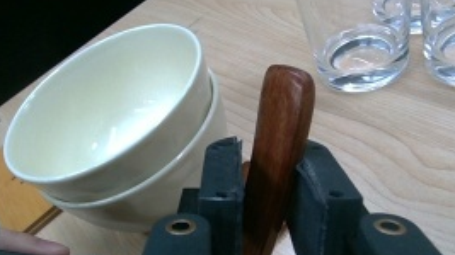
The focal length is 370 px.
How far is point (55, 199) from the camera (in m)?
0.19
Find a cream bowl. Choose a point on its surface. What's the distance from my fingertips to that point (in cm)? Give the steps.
Where the fingertips would meet: at (261, 166), depth ≈ 11.2 cm
Cream bowl: at (109, 118), depth ≈ 25.4 cm
Ahead = object depth - fingertip depth = 25.4 - 11.2 = 14.2 cm
Right of the fingertips ≈ -9.3 cm
Down from the fingertips ≈ -2.5 cm
Total distance = √(ahead² + right² + down²) = √(14.2² + (-9.3)² + (-2.5)²) = 17.2 cm
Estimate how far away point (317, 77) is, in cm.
28.3
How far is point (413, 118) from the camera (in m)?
0.23
